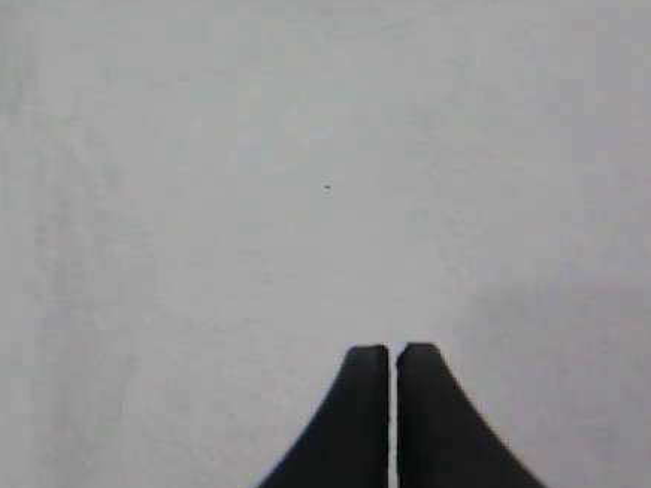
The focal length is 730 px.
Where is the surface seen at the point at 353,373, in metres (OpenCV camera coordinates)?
(0.004, 0.020, 0.117)

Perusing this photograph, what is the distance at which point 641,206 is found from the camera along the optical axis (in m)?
0.243

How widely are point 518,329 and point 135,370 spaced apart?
117 mm

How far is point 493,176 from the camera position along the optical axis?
0.259 m

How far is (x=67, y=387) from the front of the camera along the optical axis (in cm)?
23.2

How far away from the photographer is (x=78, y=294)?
0.253 m

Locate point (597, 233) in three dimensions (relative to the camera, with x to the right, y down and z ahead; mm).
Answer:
(91, -3, 239)

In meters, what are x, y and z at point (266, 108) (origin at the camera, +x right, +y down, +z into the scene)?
(-0.024, -0.055, 0.296)

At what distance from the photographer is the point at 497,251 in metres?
0.240

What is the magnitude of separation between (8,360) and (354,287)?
0.359ft

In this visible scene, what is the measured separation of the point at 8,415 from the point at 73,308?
37mm

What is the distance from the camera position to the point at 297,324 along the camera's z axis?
0.766ft

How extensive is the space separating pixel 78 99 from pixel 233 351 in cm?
14.5

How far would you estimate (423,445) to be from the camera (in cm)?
9.3

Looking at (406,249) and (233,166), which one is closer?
(406,249)

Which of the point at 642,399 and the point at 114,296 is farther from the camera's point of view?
the point at 114,296

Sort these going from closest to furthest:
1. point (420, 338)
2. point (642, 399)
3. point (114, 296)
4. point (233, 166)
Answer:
point (642, 399) < point (420, 338) < point (114, 296) < point (233, 166)

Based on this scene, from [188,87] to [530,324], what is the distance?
17.4 centimetres

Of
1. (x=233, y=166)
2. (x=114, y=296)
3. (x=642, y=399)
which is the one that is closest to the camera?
(x=642, y=399)

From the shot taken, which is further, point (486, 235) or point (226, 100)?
point (226, 100)

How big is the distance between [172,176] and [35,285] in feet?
0.197

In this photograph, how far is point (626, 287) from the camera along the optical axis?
0.739 feet

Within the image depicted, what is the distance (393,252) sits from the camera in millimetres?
245
